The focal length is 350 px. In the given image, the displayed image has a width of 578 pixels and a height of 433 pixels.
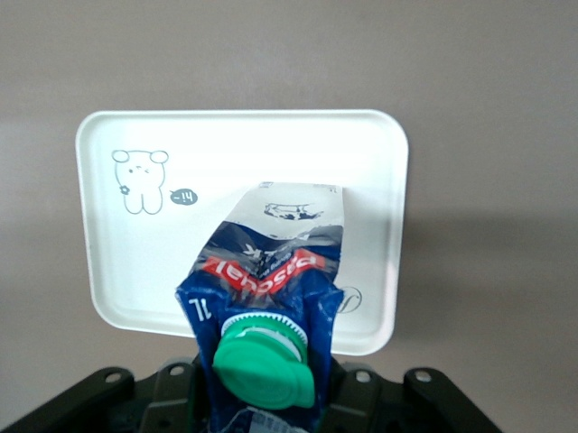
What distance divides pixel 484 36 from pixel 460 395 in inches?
11.01

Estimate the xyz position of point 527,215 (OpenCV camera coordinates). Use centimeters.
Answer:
(19.7, -0.2, 28.8)

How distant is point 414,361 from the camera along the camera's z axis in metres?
0.33

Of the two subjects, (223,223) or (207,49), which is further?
(207,49)

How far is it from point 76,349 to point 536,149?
504mm

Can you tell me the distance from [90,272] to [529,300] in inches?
16.62

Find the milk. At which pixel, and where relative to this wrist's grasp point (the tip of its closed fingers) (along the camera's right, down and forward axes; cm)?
[272, 298], offset (0.4, -3.1, -3.7)

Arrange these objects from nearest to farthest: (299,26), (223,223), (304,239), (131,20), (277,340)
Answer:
(277,340)
(304,239)
(223,223)
(299,26)
(131,20)

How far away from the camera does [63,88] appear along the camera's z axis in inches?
13.43

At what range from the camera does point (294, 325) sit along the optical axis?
119mm

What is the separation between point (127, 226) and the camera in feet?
1.17

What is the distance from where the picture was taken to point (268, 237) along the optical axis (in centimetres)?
17.7

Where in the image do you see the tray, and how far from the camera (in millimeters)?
(361, 163), 297 millimeters

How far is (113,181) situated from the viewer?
1.143ft

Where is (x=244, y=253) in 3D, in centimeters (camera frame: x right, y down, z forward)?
(-2.1, 1.6, 15.4)

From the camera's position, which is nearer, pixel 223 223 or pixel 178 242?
pixel 223 223

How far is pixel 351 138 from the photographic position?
0.968 feet

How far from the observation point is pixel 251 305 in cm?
12.4

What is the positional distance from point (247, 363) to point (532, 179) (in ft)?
0.92
